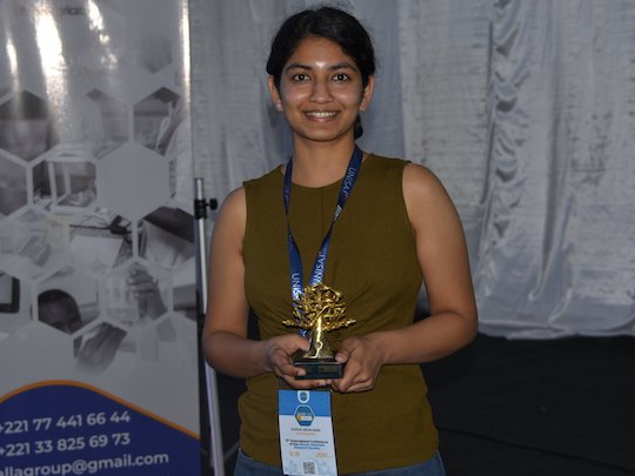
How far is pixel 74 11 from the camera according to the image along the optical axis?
2.89 metres

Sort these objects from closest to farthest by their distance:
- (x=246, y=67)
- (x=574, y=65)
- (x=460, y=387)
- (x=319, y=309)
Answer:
1. (x=319, y=309)
2. (x=460, y=387)
3. (x=574, y=65)
4. (x=246, y=67)

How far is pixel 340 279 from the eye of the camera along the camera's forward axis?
5.22ft

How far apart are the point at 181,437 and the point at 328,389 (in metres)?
1.62

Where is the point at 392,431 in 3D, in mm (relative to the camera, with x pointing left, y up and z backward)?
(-111, -288, -1550)

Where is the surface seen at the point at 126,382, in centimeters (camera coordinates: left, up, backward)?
(55, -41, -299)

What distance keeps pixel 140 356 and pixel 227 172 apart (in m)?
4.97

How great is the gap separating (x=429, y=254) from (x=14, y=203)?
1.63m

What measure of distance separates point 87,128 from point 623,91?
385 centimetres

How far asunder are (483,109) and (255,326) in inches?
78.7

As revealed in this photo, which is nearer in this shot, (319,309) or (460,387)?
(319,309)

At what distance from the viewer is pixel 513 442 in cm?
415

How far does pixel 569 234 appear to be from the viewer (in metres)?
6.24

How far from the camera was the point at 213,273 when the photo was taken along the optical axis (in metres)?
1.74

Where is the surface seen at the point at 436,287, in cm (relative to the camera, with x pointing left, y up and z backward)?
(-19, -8, -163)

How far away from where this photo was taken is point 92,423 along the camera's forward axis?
9.73 feet

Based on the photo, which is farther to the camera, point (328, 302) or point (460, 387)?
point (460, 387)

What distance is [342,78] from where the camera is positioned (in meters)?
1.66

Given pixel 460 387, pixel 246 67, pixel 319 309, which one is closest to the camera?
pixel 319 309

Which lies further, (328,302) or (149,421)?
(149,421)

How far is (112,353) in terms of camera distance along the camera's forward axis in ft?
9.78

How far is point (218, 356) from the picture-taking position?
1.70m

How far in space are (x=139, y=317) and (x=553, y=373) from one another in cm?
298
